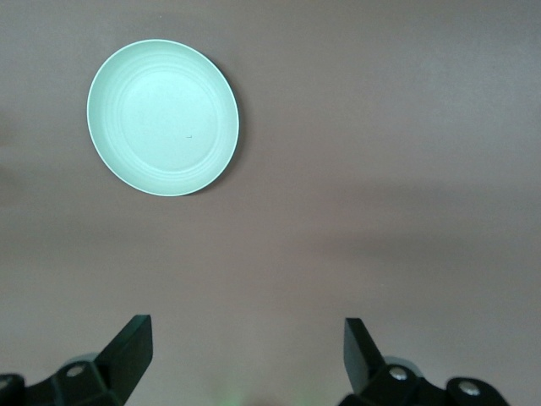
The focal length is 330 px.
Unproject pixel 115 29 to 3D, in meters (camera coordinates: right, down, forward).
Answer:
(-0.228, -0.254, 0.470)

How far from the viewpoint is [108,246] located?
560mm

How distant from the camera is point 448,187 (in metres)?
0.508

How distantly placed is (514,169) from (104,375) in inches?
23.14

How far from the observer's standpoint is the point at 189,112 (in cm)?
49.6

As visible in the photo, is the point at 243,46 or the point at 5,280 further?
the point at 5,280

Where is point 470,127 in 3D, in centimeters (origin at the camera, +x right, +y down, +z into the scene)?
(29.5, -11.5, 48.3)

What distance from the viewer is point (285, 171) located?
0.513 m

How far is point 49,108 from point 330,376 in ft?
2.182

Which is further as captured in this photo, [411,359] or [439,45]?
[411,359]

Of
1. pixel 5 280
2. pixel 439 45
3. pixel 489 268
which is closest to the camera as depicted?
pixel 439 45

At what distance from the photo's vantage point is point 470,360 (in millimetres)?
587

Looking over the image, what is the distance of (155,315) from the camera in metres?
0.591

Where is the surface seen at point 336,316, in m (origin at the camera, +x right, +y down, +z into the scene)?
(0.112, 0.198, 0.575)

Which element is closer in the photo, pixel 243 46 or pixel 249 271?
pixel 243 46

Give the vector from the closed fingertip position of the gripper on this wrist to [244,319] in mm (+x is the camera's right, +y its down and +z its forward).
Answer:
(-39, 146, 421)

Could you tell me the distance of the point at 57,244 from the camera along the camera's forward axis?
56.2cm

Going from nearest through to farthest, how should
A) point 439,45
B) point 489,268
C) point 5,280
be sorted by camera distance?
point 439,45, point 489,268, point 5,280

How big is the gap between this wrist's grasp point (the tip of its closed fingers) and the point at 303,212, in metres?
0.373

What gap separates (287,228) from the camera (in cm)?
53.7

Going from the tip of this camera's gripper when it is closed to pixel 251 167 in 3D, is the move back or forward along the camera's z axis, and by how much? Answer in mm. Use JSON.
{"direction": "forward", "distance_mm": 349}

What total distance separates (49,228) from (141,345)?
530mm

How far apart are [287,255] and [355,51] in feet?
1.082

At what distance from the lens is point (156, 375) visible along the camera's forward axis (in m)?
0.626

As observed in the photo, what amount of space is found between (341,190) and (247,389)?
0.424 metres

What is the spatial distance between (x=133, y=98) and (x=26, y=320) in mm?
467

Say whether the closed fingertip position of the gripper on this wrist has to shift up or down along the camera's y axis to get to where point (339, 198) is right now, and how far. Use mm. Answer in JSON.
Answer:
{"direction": "up", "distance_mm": 69}
